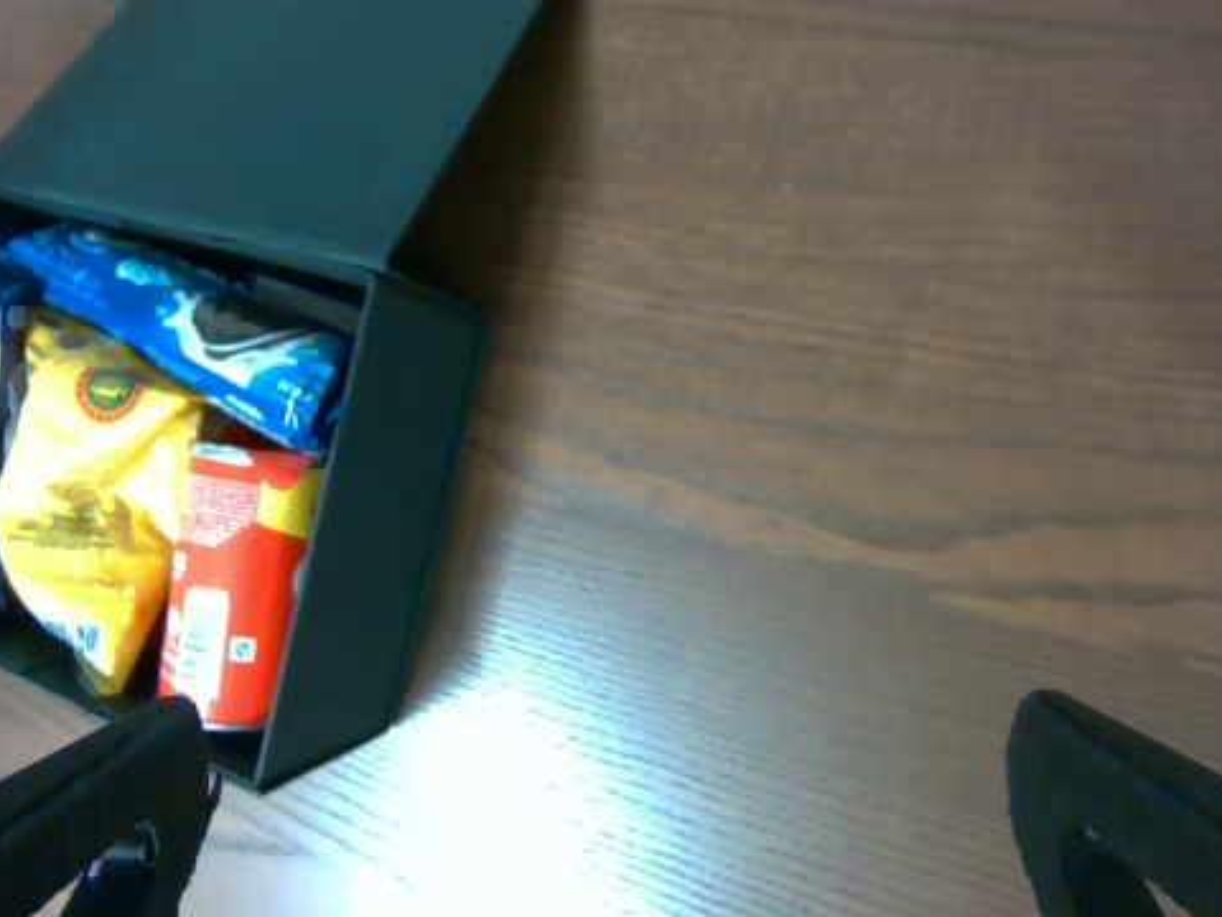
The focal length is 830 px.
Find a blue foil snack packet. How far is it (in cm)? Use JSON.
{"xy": [250, 355], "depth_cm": 28.0}
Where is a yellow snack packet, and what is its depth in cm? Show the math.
Location: (90, 485)
Edge pixels: (61, 634), (123, 345)
Size in pixels = sqrt((123 - 61)**2 + (634 - 345)**2) = 296 px
Real size ~ 11.3 cm
Depth = focal length * real size / size in pixels = 830 * 11.3 / 296 = 31.7 cm
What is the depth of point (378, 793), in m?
0.350
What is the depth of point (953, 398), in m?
0.282
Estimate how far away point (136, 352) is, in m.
0.319
